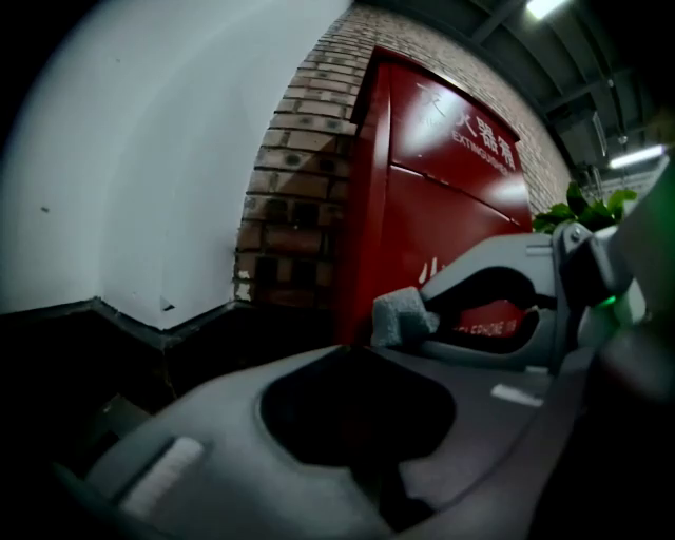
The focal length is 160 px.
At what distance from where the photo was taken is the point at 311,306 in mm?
319

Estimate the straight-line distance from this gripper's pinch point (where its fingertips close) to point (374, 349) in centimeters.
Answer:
1.6

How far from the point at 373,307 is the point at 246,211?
1.052ft

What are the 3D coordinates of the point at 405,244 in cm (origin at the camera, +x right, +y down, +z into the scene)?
(5.5, -2.1, 13.4)

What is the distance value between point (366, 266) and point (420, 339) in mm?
67

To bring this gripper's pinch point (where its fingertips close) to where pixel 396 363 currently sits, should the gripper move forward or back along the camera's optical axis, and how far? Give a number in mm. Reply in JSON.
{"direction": "back", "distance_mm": 37}

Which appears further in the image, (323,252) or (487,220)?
(323,252)

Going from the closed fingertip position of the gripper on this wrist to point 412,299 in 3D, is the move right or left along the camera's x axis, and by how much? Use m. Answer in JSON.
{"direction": "right", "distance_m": 0.038}

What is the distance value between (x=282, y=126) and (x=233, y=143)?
0.164 m

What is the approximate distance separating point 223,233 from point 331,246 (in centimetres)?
20.6

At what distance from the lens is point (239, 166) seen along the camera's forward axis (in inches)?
9.46

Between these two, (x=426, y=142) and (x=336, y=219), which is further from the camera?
(x=336, y=219)

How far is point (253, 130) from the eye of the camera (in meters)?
0.240

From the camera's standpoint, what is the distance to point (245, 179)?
272mm

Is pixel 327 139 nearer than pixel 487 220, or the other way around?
pixel 487 220

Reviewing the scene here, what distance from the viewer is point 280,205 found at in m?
0.302

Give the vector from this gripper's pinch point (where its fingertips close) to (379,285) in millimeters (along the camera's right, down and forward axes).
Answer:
(22, -39, 20)

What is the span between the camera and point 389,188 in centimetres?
13.1

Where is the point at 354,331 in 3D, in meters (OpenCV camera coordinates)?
(0.011, 0.059, 0.141)

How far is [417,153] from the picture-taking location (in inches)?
5.34

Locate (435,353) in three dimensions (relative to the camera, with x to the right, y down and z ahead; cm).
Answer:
(6.0, 5.6, 8.9)

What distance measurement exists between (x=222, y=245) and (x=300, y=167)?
22.6 cm

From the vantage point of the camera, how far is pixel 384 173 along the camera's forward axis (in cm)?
12.9

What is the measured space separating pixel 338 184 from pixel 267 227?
0.175 metres

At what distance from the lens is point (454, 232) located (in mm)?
144
